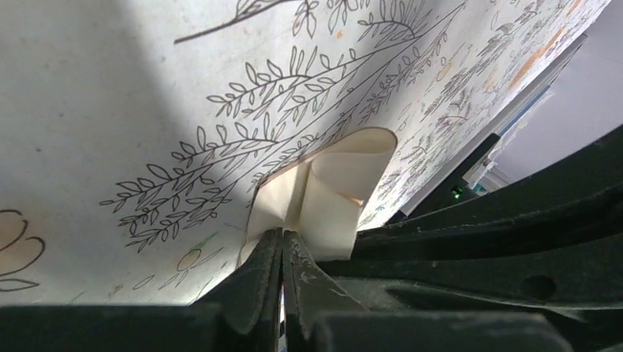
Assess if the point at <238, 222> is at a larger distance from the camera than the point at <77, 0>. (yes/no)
Yes.
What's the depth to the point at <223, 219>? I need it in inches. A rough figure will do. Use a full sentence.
The point at <223, 219> has a depth from the camera of 4 inches.
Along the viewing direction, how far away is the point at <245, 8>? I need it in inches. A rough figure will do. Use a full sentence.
The distance from the camera to the point at <245, 8> is 3 inches.
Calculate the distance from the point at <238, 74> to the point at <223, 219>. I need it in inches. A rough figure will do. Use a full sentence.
The segment joining the point at <238, 74> and the point at <223, 219> has a length of 2 inches.
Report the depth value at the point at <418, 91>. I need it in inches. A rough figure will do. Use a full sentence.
The depth of the point at <418, 91> is 7 inches.
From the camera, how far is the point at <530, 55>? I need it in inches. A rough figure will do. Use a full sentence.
Looking through the camera, the point at <530, 55> is about 13 inches away.
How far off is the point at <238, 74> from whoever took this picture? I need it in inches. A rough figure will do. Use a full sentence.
The point at <238, 74> lies at roughly 3 inches from the camera.
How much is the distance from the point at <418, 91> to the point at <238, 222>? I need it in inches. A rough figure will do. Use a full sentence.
Taking depth into account, the point at <418, 91> and the point at <238, 222> are 4 inches apart.
